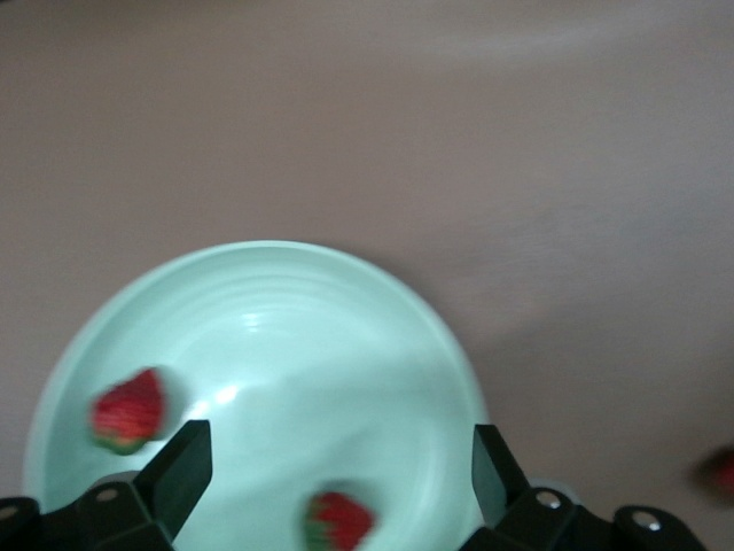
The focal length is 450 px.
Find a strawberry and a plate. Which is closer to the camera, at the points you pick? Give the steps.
Strawberry: pixel (129, 412), depth ≈ 19.2 cm
Plate: pixel (329, 381), depth ≈ 22.4 cm
Comparison: 19.2 < 22.4
Answer: strawberry
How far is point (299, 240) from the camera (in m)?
0.24
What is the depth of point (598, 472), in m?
0.23
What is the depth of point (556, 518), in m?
0.10
